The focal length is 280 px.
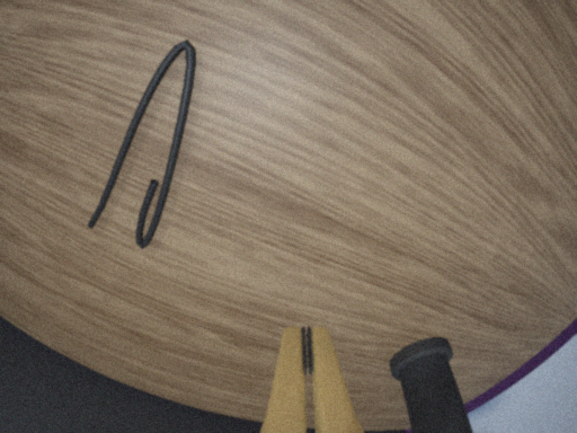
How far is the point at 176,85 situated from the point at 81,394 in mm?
586

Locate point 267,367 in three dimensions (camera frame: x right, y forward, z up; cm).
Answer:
(-2.7, 33.5, -19.6)

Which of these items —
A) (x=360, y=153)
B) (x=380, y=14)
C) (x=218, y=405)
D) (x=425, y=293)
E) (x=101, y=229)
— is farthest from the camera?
(x=218, y=405)

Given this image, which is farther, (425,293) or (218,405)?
(218,405)

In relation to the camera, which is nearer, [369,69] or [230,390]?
[369,69]

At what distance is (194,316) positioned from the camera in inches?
10.93

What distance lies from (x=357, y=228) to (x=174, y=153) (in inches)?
5.76

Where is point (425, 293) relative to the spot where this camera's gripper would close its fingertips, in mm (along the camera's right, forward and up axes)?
(135, 168, -39)

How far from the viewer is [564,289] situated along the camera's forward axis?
28.5cm

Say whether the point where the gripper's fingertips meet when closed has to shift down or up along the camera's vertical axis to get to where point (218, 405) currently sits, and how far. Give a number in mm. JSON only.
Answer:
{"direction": "down", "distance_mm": 301}

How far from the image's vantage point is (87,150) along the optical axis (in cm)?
17.9

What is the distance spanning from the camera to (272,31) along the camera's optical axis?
0.143m

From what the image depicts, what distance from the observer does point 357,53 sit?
0.150 metres

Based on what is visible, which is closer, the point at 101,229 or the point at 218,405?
the point at 101,229

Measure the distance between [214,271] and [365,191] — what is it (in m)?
0.144

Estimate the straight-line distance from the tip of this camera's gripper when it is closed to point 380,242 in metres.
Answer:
0.150

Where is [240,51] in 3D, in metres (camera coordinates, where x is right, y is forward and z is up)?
(-0.029, 0.149, 0.099)

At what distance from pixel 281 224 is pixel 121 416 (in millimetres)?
526

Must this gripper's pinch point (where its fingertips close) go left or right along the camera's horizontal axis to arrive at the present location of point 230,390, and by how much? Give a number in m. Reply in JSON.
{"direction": "left", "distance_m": 0.097}

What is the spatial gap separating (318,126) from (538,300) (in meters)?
0.408

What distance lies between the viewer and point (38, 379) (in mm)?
338

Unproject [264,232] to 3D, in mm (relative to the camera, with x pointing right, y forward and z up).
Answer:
(-19, 220, -13)

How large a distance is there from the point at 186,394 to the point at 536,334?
642 millimetres

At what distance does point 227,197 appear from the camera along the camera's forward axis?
0.666ft

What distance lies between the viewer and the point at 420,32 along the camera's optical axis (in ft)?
0.457

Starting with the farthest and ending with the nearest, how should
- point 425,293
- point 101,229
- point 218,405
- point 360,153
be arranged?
point 218,405 > point 425,293 > point 101,229 > point 360,153

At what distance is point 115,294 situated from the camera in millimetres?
265
